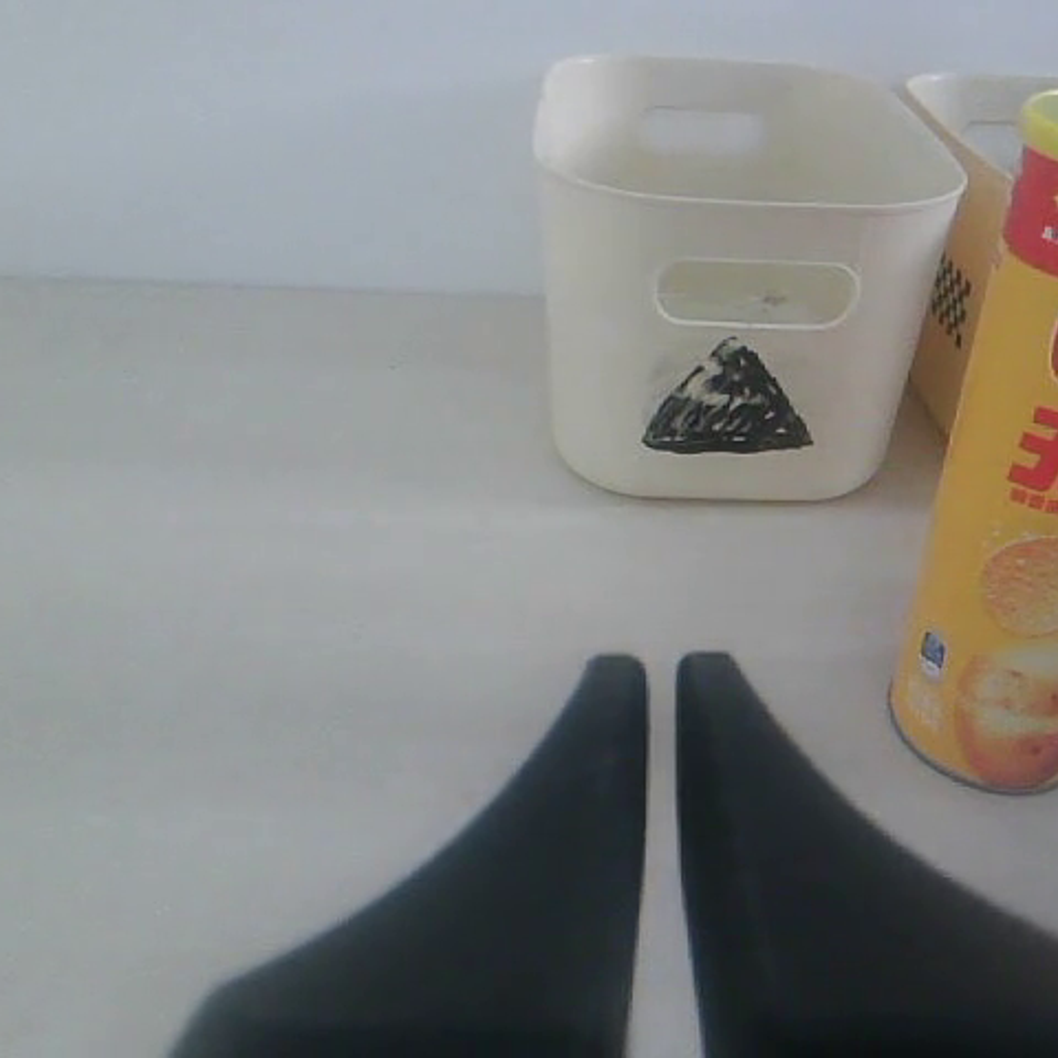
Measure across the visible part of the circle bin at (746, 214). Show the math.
Actual size ≈ 15.0 cm
Opposite edges: (544, 272), (928, 287)
Apparent size = √((928 − 544)² + (287 − 272)²) = 384 px
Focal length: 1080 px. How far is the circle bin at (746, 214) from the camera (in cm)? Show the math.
Distance = focal length × actual size ÷ apparent size = 1080 × 15.0 ÷ 384 = 42.2 cm
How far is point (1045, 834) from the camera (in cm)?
33.6
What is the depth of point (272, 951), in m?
0.286
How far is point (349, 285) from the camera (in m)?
0.649
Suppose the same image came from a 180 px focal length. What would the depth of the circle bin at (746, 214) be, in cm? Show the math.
Distance = focal length × actual size ÷ apparent size = 180 × 15.0 ÷ 384 = 7.0 cm
